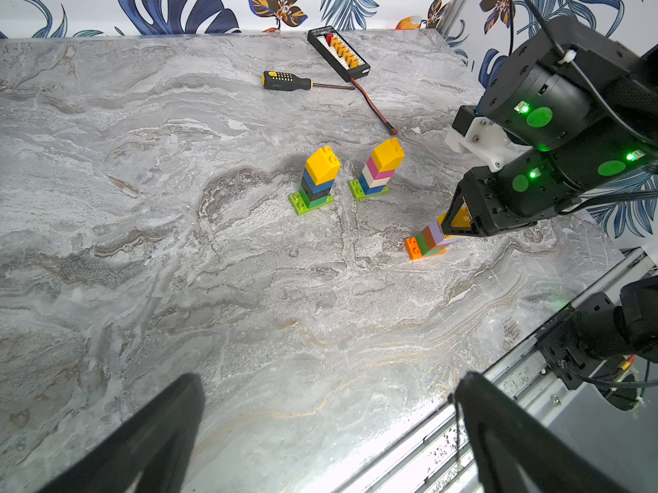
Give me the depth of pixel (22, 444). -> 260 millimetres
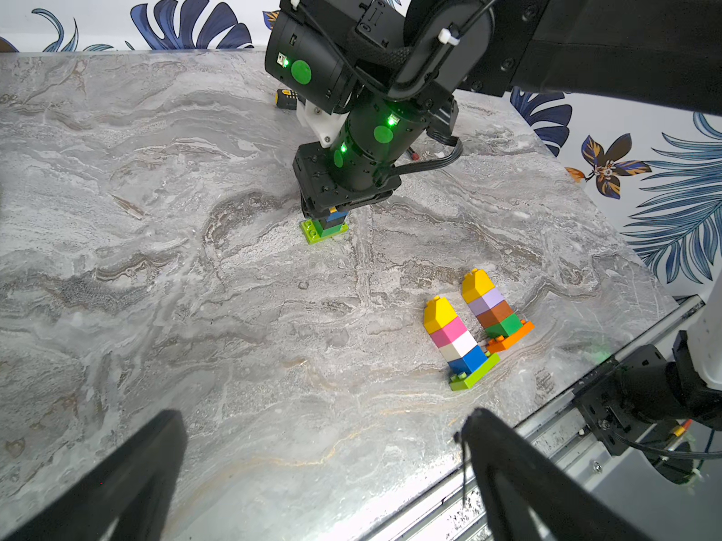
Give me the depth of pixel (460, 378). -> 392 millimetres
